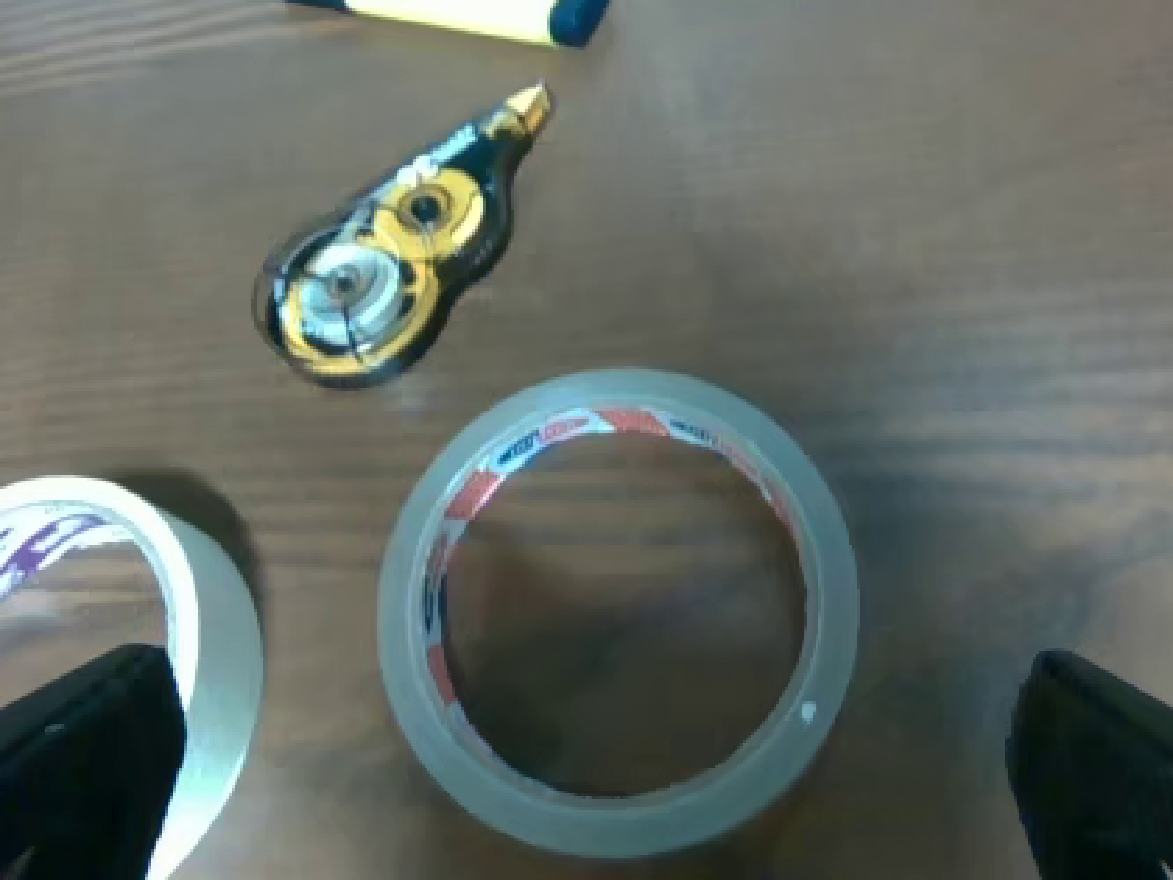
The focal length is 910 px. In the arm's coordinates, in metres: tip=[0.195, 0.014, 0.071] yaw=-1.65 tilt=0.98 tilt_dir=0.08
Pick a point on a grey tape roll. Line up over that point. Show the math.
Grey tape roll: at (657, 403)
Where the gripper would land: (673, 771)
Gap right in the image ≈ -0.001 m
Gap up in the image ≈ 0.071 m
Image right, in the arm's axes = (cos(yaw), sin(yaw)) = (cos(-1.65), sin(-1.65)) = (-0.079, -0.997)
Image up, in the arm's axes = (-sin(yaw), cos(yaw)) = (0.997, -0.079)
Move = gap right × image right + gap up × image up = -0.001 × (-0.079, -0.997) + 0.071 × (0.997, -0.079) = (0.071, -0.005) m
Target = tip + move = (0.195, 0.014) + (0.071, -0.005) = (0.266, 0.009) m
Distance to move = √(0.071² + (-0.005)²) = 0.071 m
Lined up before moving (within 0.02 m)? 0.071 ≥ 0.02, so no
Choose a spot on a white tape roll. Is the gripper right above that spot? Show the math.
White tape roll: at (43, 518)
Where the gripper would land: (673, 771)
Gap right in the image ≈ -0.141 m
Gap up in the image ≈ 0.053 m
Image right, in the arm's axes = (cos(yaw), sin(yaw)) = (cos(-1.65), sin(-1.65)) = (-0.079, -0.997)
Image up, in the arm's axes = (-sin(yaw), cos(yaw)) = (0.997, -0.079)
Move = gap right × image right + gap up × image up = -0.141 × (-0.079, -0.997) + 0.053 × (0.997, -0.079) = (0.064, 0.136) m
Target = tip + move = (0.195, 0.014) + (0.064, 0.136) = (0.259, 0.150) m
Distance to move = √(0.064² + 0.136²) = 0.150 m
Lined up (within 0.02 m)? 0.150 ≥ 0.02, so no
